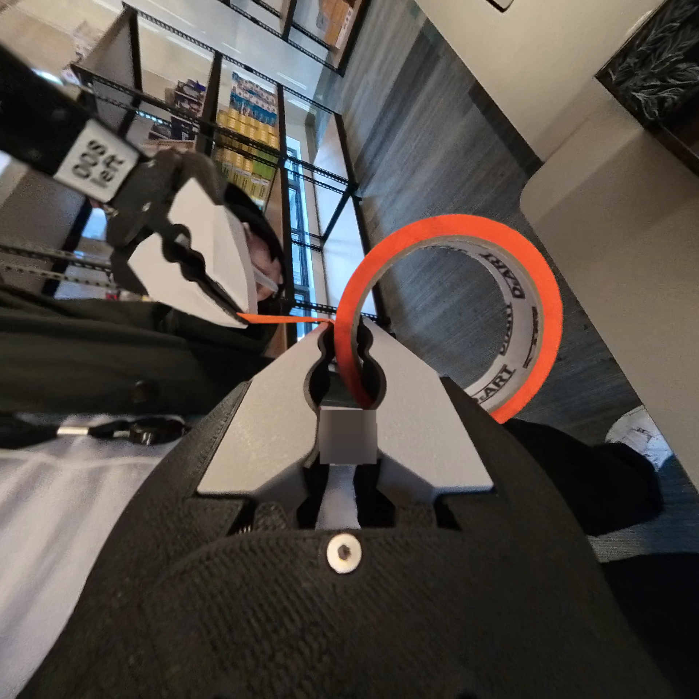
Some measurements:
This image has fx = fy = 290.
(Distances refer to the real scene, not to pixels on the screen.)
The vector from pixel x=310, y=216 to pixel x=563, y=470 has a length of 306.7 cm.
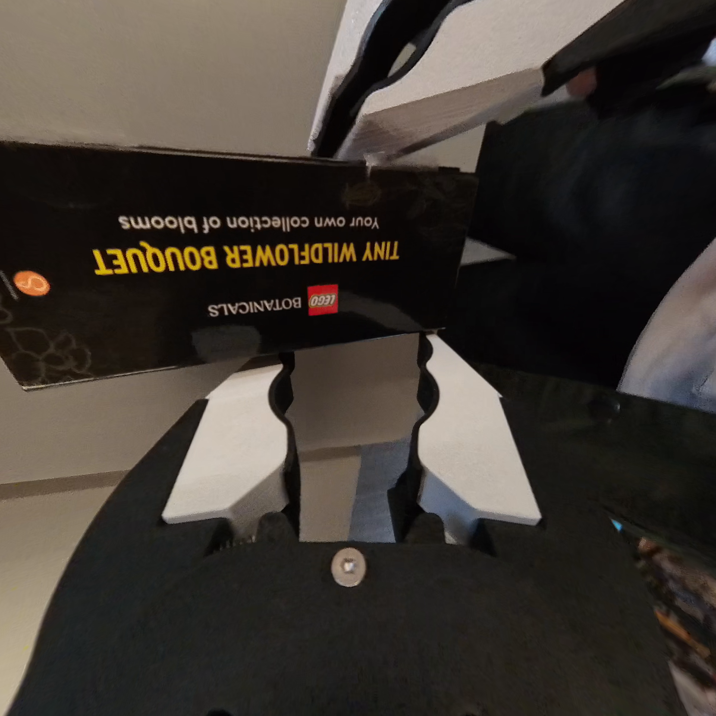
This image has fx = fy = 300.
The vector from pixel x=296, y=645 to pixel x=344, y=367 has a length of 20.0 cm.
